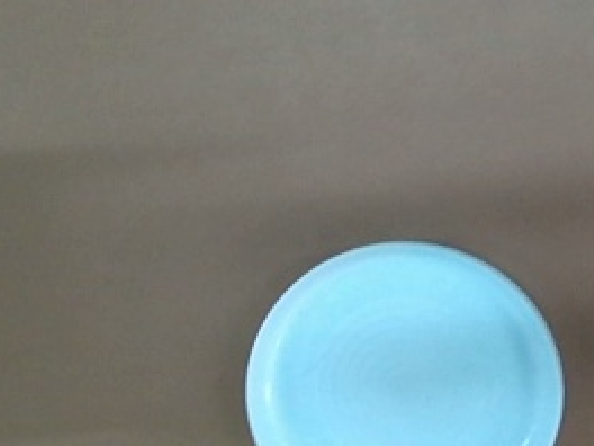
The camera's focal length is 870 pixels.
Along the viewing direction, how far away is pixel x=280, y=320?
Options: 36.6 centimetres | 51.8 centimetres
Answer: 51.8 centimetres
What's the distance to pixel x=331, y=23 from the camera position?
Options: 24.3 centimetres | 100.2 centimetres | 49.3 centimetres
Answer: 49.3 centimetres
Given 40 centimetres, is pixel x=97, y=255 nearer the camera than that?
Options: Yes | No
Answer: No
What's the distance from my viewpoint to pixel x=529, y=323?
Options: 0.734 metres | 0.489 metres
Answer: 0.489 metres
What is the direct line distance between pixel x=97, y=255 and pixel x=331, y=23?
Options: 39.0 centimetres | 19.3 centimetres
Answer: 19.3 centimetres
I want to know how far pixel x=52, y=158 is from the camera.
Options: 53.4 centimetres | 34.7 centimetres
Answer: 53.4 centimetres
